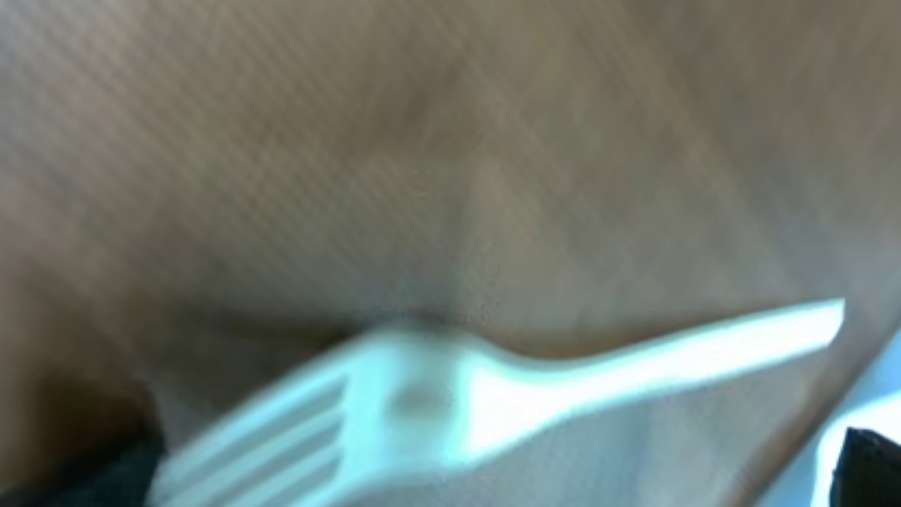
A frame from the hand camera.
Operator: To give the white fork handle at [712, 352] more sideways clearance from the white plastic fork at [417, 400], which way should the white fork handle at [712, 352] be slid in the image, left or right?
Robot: Right
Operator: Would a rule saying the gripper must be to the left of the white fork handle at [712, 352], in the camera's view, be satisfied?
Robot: Yes
